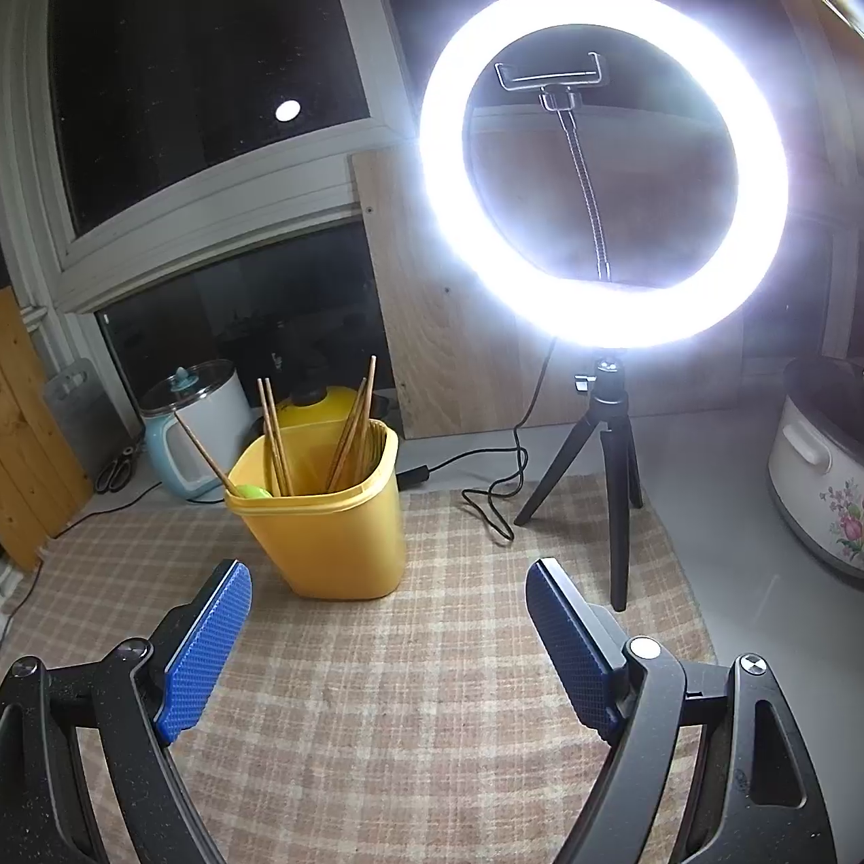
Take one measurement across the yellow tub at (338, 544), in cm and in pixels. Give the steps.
True size: about 16.7 cm
Edge pixels: (307, 425), (321, 598)
Size in pixels = sqrt((321 - 307)^2 + (598 - 425)^2) = 174 px
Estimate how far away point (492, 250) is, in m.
0.275
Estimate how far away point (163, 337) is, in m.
0.695
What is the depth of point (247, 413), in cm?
61.7
